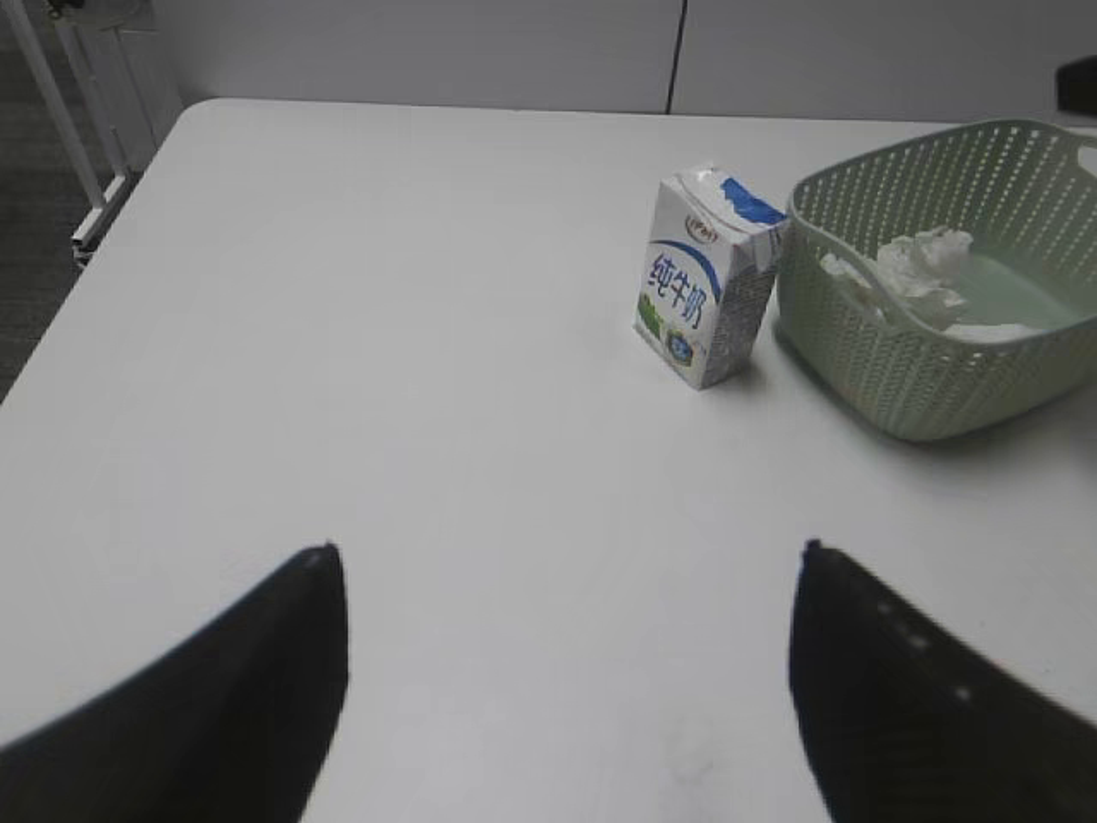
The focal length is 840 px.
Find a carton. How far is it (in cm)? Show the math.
Pixel: (707, 276)
Edge pixels: (687, 383), (729, 173)
Span in pixels = √((729 − 687)² + (383 − 173)²) = 214 px
Physical span ≈ 11.5 cm
Depth = focal length × physical span ÷ span in pixels = 840 × 11.5 ÷ 214 = 45.1 cm
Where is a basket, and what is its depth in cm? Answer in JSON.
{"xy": [935, 294], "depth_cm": 46.3}
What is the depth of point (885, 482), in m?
0.425
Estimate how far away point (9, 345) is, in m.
1.534
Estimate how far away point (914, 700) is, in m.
0.085
